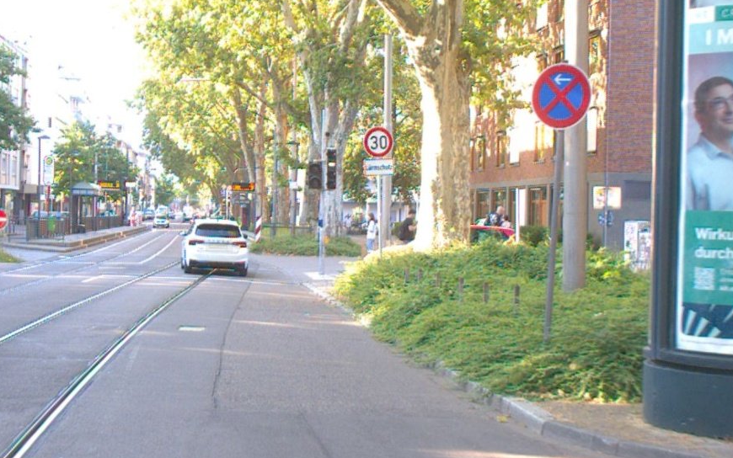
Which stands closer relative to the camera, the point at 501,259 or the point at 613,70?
the point at 501,259

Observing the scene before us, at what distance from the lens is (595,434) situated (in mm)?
10317

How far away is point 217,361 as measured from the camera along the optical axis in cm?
1444

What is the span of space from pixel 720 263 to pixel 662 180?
74cm

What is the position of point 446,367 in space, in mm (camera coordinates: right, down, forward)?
(853, 1408, 14658)

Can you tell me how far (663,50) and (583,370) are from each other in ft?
10.1

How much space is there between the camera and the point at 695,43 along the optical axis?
1011 cm

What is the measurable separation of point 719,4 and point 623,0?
1866 inches

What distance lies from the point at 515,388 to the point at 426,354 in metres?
3.60

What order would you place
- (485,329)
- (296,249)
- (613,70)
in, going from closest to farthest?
1. (485,329)
2. (296,249)
3. (613,70)

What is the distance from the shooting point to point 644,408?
1103cm

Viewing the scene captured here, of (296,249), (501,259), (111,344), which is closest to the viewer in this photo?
(111,344)

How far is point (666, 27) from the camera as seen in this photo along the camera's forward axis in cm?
1021

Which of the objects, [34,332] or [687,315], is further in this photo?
[34,332]

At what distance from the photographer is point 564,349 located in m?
12.4

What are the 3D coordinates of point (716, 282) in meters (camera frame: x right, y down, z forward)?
(2.49, 0.36, 9.99)

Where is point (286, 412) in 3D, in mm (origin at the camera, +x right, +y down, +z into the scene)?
(-658, 1413, 11035)

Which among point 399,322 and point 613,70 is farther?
point 613,70

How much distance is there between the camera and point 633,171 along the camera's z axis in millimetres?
56218

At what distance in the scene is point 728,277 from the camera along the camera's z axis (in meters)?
9.96

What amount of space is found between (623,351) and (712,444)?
2.66 m

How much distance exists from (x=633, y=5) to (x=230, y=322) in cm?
3954

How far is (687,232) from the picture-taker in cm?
1010
